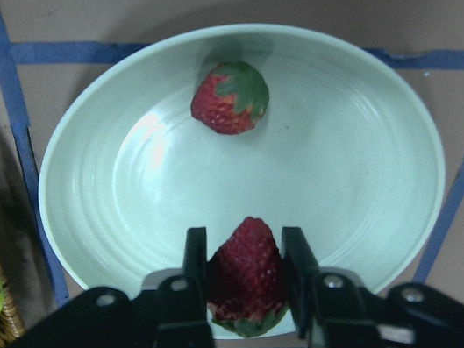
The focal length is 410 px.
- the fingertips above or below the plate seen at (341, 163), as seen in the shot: below
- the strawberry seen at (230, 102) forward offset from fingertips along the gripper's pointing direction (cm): 1.5
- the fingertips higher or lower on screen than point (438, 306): higher
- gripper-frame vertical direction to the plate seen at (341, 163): up
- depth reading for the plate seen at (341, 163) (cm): 21.1
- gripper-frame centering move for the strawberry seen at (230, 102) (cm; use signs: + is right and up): -0.6, 5.6
